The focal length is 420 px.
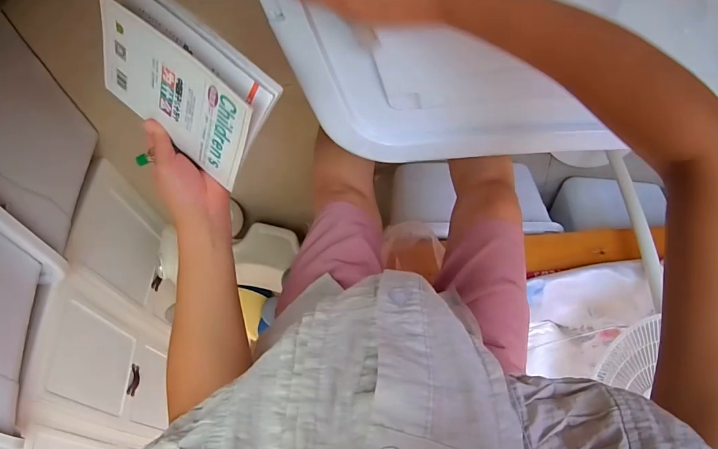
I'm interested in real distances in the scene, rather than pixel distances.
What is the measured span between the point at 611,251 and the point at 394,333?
92.9cm

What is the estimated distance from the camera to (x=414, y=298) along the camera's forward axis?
21.5 cm

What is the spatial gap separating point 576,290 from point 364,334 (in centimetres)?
82.0

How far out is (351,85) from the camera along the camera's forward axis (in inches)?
17.36

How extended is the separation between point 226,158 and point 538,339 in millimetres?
807

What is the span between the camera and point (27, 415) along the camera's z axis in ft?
2.404

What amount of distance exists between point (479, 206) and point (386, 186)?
0.629m

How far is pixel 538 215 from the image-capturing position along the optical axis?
3.317ft

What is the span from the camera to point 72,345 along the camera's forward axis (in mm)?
926

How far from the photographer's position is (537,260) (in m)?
0.924

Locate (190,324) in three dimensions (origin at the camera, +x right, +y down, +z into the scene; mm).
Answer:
(-167, 100, 387)

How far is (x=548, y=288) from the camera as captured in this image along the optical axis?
2.768 feet

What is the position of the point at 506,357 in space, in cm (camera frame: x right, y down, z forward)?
(19.0, 16.1, 48.7)

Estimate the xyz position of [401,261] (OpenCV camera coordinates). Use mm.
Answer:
(92, 79, 904)

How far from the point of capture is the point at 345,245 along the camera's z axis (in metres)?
0.586

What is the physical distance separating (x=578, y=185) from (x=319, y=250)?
0.938m

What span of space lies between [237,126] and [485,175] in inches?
16.33

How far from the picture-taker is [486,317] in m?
0.505
